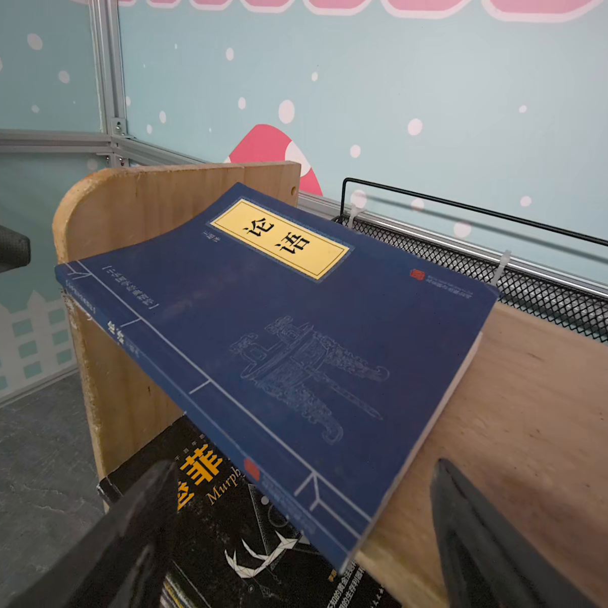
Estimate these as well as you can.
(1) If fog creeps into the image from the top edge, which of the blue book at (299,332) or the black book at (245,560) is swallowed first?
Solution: the blue book
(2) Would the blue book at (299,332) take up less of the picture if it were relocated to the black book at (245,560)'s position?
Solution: yes
